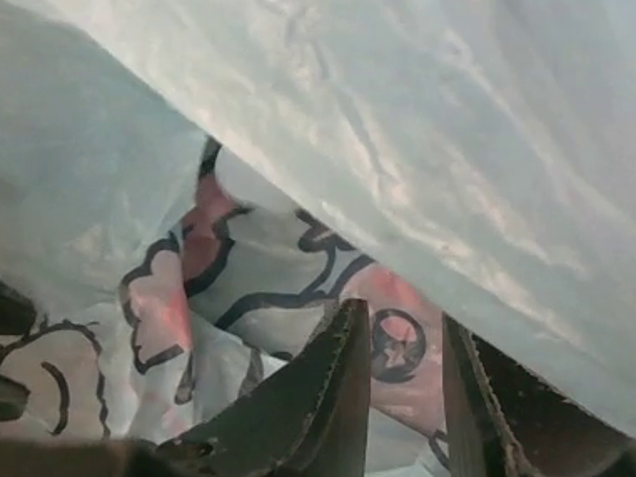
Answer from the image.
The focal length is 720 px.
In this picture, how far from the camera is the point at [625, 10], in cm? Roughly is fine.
20 centimeters, roughly.
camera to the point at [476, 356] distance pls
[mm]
Around 106 millimeters.
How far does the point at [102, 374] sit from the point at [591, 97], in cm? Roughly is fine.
Approximately 16 centimeters.
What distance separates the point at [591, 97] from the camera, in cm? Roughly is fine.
Looks like 20 centimeters.
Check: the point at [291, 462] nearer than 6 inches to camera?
Yes.
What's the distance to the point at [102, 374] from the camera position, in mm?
That's 210 millimeters.
